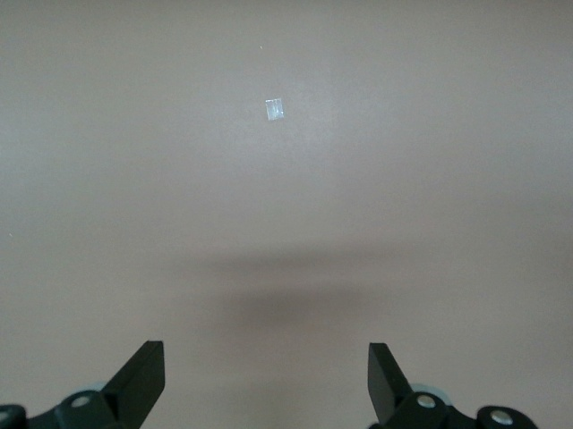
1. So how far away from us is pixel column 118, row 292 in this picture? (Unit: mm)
564 mm
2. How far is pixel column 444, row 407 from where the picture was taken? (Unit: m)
0.101 m
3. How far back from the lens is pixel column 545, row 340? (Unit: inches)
22.2 in
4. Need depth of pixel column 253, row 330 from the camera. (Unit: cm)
56.9 cm
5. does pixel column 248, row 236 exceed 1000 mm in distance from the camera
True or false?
False
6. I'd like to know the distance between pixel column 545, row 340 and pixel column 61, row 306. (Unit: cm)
80.0 cm
